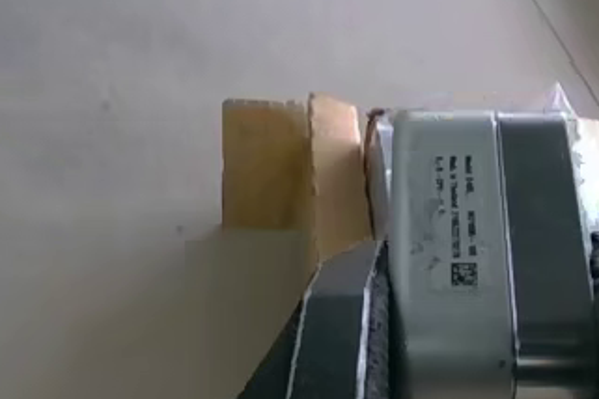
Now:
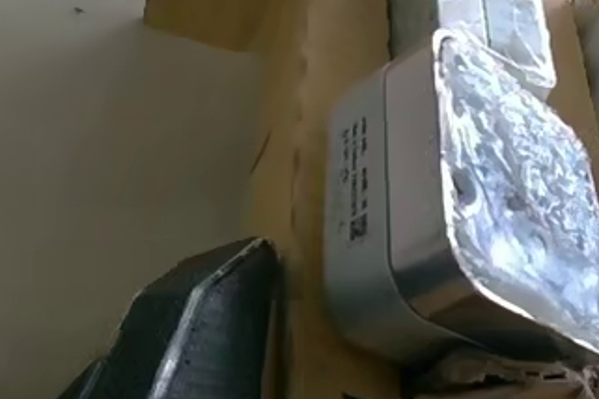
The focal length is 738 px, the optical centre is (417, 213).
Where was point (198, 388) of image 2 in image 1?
on the gripper
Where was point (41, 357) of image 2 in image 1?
out of view
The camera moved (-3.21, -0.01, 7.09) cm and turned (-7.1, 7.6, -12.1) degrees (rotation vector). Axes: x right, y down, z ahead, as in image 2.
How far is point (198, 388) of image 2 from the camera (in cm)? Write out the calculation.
Same point in image 1: it moves with the camera, so can't triangulate
Estimated depth ~ 7.2 cm
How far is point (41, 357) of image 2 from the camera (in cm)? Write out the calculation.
Same point in image 1: out of view, so can't triangulate
Estimated depth ~ 11.8 cm
